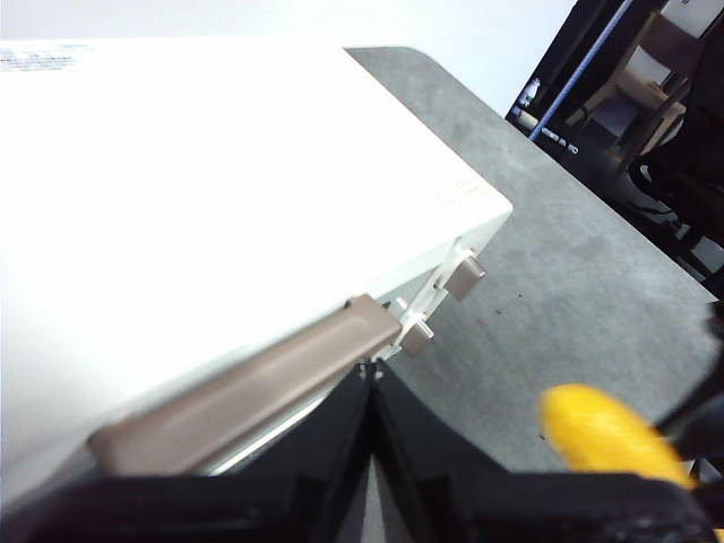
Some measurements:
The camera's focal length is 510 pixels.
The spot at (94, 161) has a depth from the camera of 233 mm.
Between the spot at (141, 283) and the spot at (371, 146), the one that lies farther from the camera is the spot at (371, 146).
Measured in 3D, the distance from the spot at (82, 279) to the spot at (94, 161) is 70 mm.
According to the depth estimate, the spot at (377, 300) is 283 mm from the camera.
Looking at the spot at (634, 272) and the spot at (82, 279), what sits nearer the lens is the spot at (82, 279).
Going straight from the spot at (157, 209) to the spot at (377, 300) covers 120 mm.
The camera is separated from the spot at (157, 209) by 228 mm.
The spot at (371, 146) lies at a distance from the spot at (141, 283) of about 177 mm.
